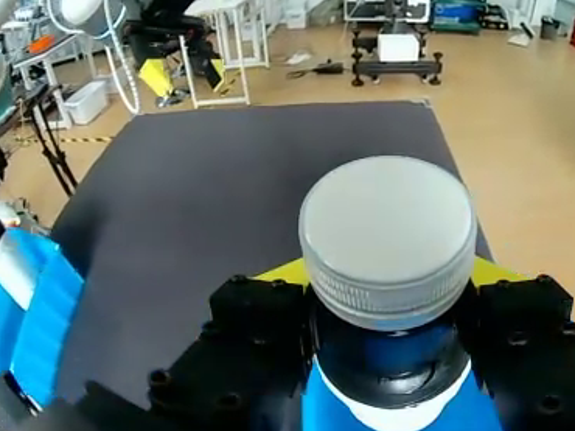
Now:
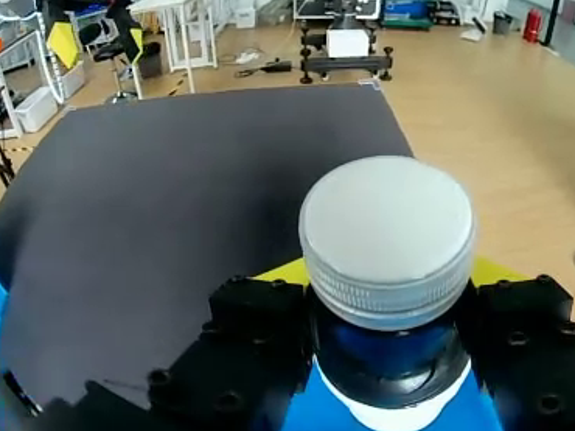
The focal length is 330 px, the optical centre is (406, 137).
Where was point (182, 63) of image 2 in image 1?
[235, 62]
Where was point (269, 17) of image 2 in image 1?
[320, 19]
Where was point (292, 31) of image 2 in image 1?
[344, 34]
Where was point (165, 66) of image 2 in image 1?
[218, 65]
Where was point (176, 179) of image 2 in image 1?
[247, 187]
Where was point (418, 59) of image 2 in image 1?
[467, 64]
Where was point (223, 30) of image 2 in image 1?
[274, 30]
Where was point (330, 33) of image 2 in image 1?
[381, 37]
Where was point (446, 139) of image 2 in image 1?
[492, 145]
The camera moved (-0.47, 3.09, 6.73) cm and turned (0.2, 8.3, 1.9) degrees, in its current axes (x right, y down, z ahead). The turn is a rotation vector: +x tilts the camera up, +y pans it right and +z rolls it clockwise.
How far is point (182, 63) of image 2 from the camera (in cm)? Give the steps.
Same point in image 1: (235, 62)
Lens distortion: too large to triangulate
Depth ≈ 231.0 cm
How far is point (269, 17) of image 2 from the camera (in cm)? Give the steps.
Same point in image 1: (320, 19)
Lens distortion: too large to triangulate
Depth ≈ 348.3 cm
